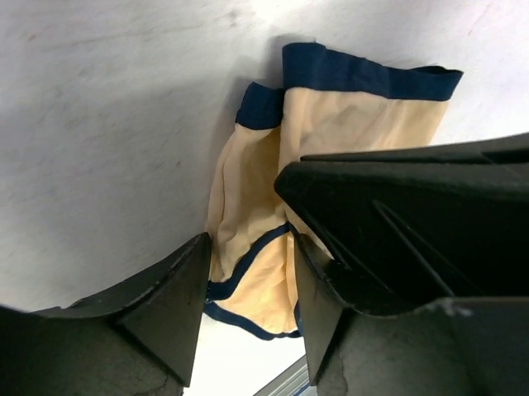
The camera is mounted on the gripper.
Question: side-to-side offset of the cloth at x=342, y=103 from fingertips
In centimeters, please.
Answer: right: 3.9

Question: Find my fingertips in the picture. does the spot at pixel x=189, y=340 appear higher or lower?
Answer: lower

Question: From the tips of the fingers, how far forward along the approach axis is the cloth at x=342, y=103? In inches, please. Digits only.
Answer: 1.7

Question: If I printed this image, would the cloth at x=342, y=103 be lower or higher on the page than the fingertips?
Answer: higher

